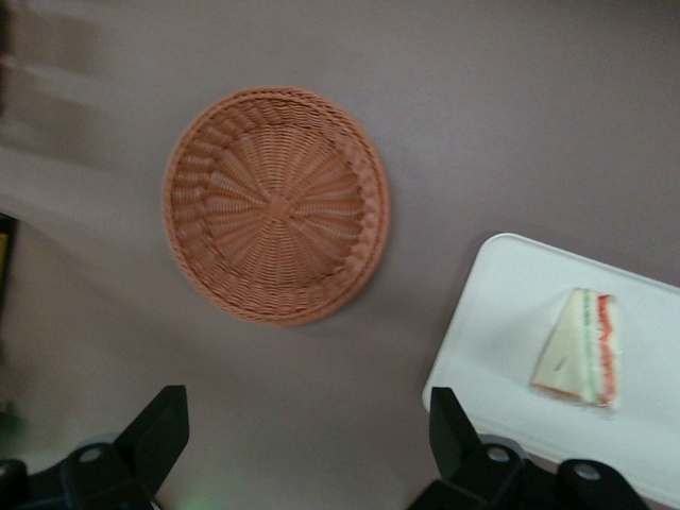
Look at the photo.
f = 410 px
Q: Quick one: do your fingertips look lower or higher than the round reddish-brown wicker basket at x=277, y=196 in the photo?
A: Lower
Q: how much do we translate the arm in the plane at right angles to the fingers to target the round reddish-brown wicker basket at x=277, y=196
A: 72 mm to the left, 73 mm up
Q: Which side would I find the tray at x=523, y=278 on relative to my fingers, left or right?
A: Right
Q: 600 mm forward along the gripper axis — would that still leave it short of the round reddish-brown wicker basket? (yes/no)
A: No
